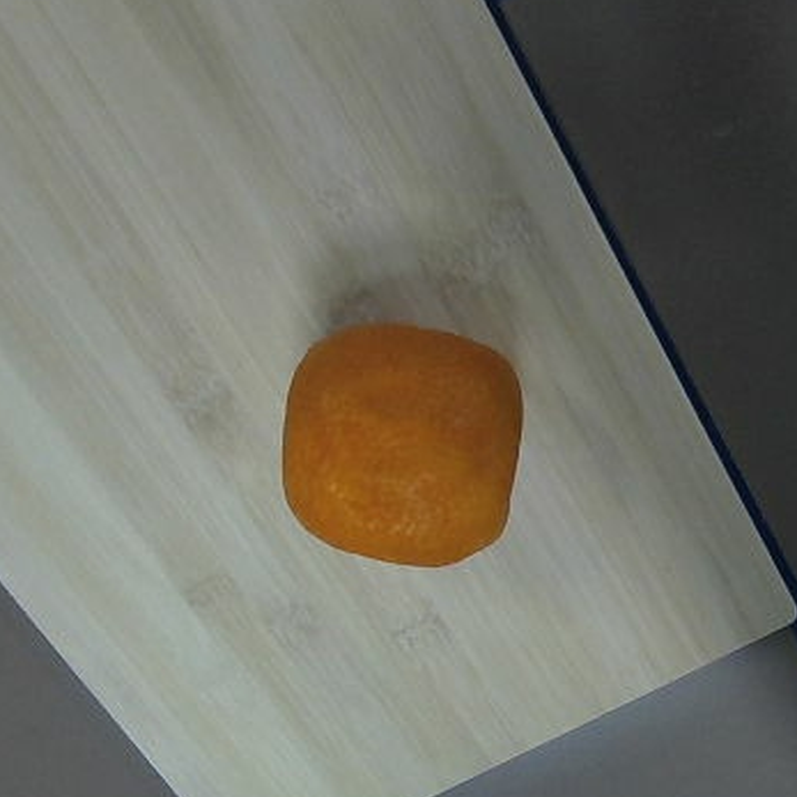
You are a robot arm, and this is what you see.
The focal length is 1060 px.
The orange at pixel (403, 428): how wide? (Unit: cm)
6.0 centimeters
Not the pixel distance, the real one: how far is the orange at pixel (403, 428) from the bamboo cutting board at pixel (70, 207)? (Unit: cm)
12.2 centimeters
